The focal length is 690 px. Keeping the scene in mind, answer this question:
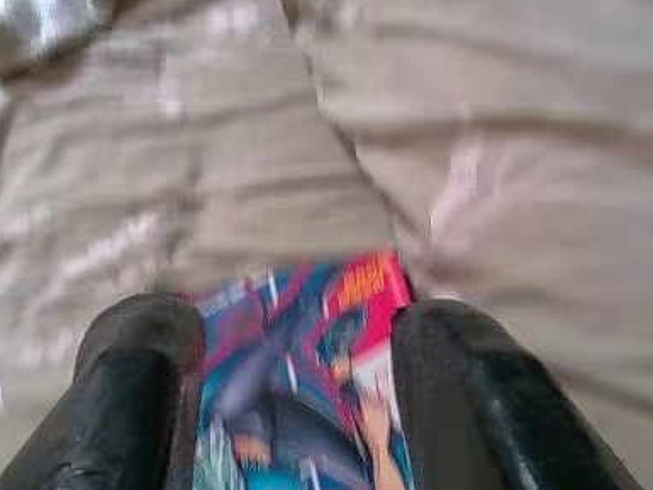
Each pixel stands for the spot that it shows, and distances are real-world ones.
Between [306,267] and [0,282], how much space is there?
7.30 inches

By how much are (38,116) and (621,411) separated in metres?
0.41

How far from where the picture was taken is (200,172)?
0.45m

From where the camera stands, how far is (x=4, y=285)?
395 mm

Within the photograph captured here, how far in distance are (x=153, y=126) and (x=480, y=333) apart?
1.398ft

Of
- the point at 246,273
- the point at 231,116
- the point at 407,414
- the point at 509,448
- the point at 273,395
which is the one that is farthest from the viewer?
the point at 231,116

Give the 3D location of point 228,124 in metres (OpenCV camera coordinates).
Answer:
(-0.070, -0.083, 0.475)

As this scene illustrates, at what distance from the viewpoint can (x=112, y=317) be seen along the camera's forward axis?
87mm

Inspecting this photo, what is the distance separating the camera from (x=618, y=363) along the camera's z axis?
27.4 centimetres

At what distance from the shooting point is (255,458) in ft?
1.07

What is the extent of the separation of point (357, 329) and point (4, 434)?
0.20 m

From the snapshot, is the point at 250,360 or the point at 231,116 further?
the point at 231,116

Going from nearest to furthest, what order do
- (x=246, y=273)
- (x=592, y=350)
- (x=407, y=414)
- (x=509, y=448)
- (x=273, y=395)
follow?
(x=509, y=448)
(x=407, y=414)
(x=592, y=350)
(x=273, y=395)
(x=246, y=273)

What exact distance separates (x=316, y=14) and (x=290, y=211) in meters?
0.14

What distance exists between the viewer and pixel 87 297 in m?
0.39

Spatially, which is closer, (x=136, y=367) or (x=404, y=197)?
(x=136, y=367)

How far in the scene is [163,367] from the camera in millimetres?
71

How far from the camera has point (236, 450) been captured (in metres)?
0.33

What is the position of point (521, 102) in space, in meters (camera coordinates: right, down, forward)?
(0.095, -0.070, 0.348)

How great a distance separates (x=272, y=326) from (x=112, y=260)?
0.11m

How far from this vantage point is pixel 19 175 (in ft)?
1.46

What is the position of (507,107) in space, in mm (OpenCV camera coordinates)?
(89, -68, 349)

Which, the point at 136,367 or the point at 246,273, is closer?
the point at 136,367
